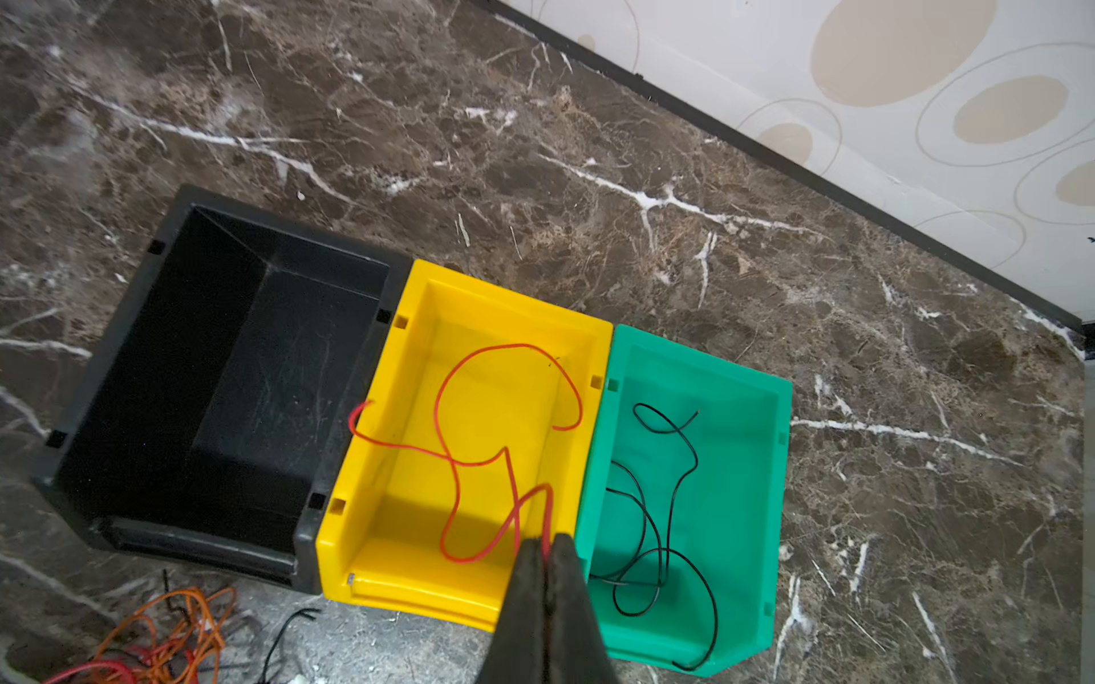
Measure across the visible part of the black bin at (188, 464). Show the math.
Physical size ~ 18.1 cm
Edges: (170, 557), (265, 212)
Size in the image = sqrt((265 - 170)**2 + (557 - 212)**2) = 358 px
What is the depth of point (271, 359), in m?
0.256
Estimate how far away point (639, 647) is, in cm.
23.4
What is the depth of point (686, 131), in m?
0.360
